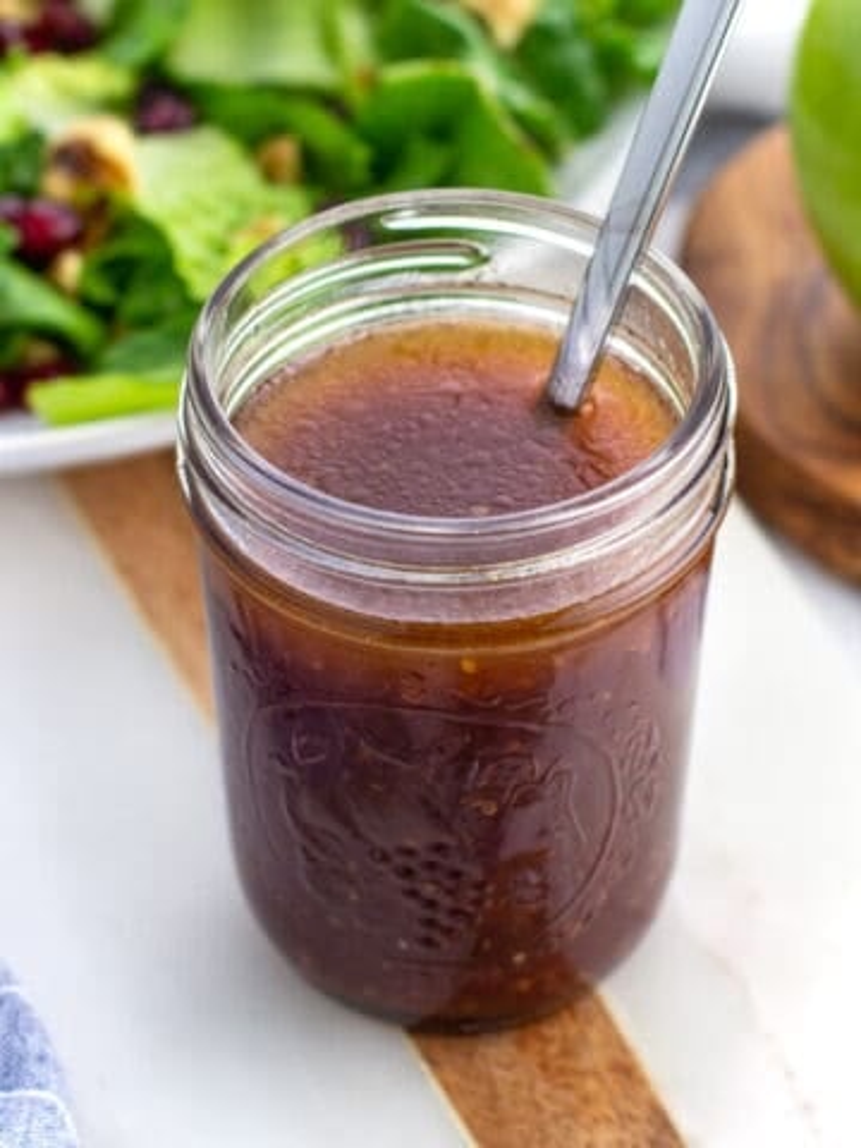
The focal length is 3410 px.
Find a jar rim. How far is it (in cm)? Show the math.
Position in the image: (462, 524)
Endpoints: (190, 376), (721, 371)
Apparent span = √((721 − 190)² + (376 − 371)²) = 531 px
True span ≈ 6.5 cm
Distance from the camera = focal length × true span ÷ apparent span = 3410 × 6.5 ÷ 531 = 41.7 cm
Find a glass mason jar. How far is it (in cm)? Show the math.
Position in the image: (453, 637)
Endpoints: (438, 192), (467, 1024)
Apparent span = √((467 − 438)² + (1024 − 192)²) = 833 px
True span ≈ 10.8 cm
Distance from the camera = focal length × true span ÷ apparent span = 3410 × 10.8 ÷ 833 = 44.2 cm
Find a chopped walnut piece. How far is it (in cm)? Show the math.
Position in the image: (92, 161)
Endpoints: (46, 192), (130, 132)
Apparent span = √((130 − 46)² + (192 − 132)²) = 103 px
True span ≈ 1.8 cm
Distance from the camera = focal length × true span ÷ apparent span = 3410 × 1.8 ÷ 103 = 59.6 cm
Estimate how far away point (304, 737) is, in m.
0.44
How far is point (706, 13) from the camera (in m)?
0.41
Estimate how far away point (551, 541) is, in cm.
41.1
